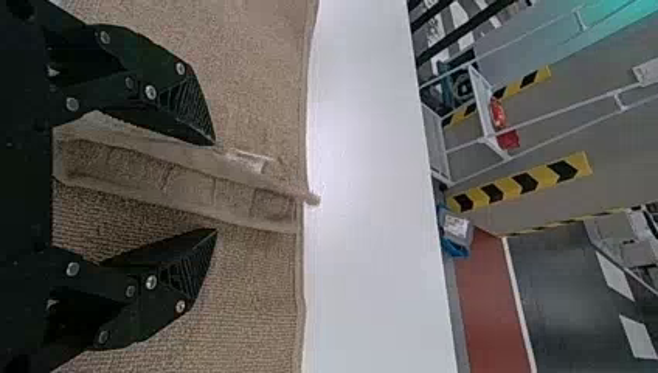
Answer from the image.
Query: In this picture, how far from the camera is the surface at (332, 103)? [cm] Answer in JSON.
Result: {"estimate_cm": 34.7}
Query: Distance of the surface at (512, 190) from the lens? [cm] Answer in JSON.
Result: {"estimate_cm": 194.9}
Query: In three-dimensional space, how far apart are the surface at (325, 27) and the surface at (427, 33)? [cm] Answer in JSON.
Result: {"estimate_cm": 313.6}
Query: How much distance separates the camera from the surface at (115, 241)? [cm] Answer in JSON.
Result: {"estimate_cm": 18.0}
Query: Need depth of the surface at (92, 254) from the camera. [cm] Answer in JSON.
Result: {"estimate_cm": 17.0}
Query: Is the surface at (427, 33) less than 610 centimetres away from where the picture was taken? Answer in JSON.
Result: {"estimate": true}
